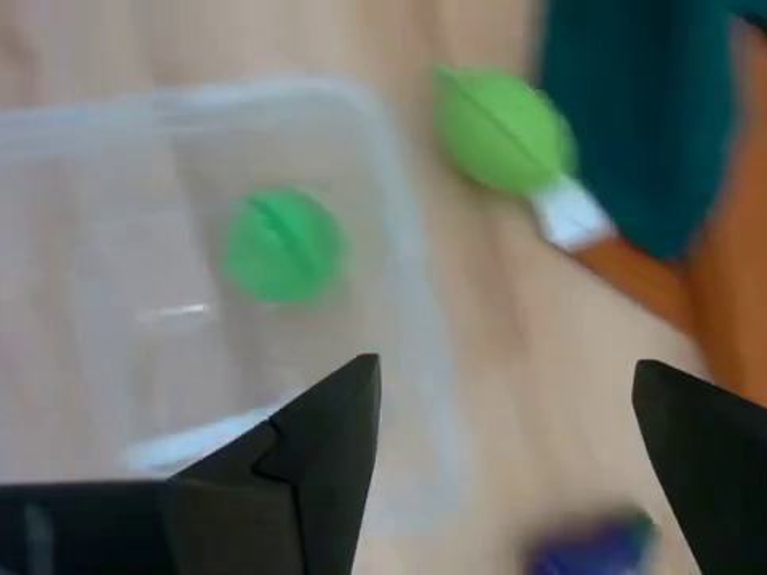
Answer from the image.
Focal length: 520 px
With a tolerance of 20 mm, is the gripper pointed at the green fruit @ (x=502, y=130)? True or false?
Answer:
False
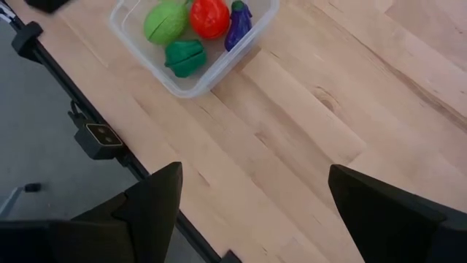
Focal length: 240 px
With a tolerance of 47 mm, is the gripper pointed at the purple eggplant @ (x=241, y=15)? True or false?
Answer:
False
